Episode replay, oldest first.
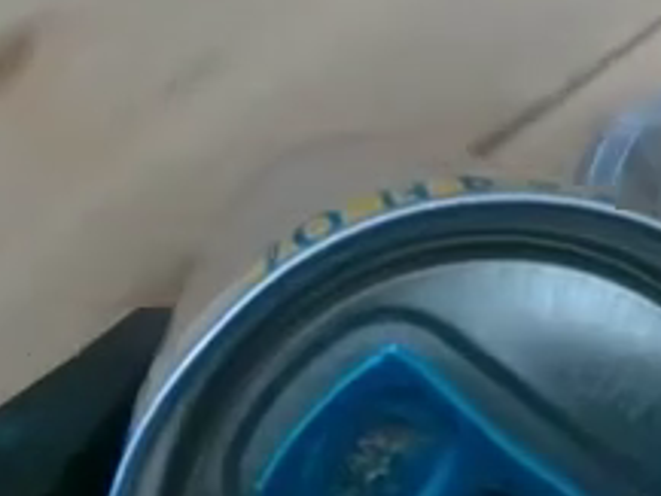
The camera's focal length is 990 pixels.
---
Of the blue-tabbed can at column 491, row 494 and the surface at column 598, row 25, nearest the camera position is the blue-tabbed can at column 491, row 494.
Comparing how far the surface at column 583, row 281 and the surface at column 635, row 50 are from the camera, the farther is the surface at column 635, row 50.
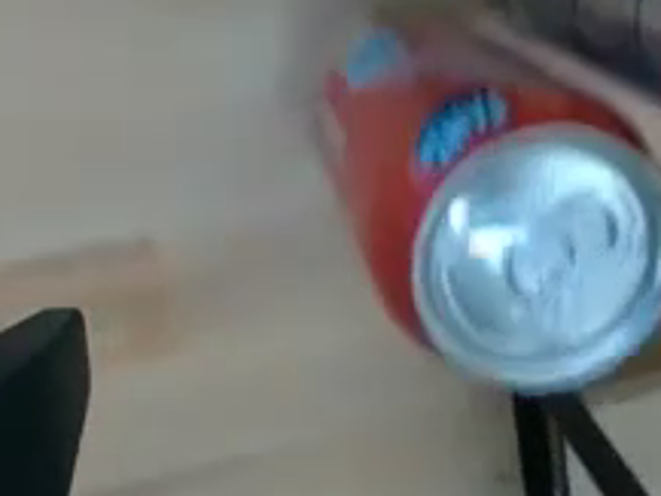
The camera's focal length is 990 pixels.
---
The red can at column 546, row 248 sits 19 cm from the camera.
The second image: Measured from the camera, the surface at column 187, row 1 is 29 cm away.
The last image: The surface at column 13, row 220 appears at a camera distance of 31 cm.
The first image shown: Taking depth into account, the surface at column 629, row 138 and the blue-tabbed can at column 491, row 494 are 15 cm apart.
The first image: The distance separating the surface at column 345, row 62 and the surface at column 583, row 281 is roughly 17 cm.
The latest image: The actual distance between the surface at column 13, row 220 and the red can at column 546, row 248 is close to 18 cm.
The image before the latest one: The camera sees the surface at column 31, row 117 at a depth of 23 cm.
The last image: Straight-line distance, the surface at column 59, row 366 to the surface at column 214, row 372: 24 cm.
